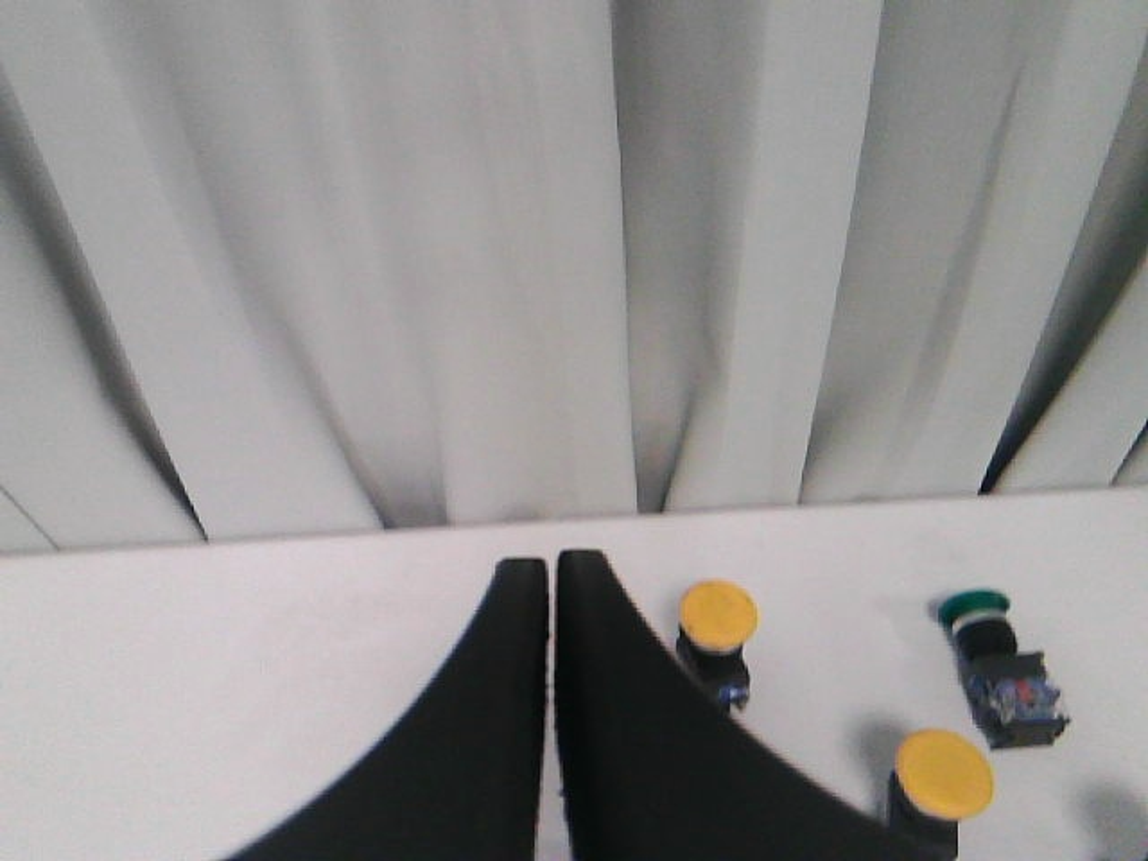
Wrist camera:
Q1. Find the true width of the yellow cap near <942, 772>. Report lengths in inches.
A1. I'd say 1.5 in.

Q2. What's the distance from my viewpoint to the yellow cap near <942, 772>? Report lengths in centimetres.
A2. About 37.2 cm.

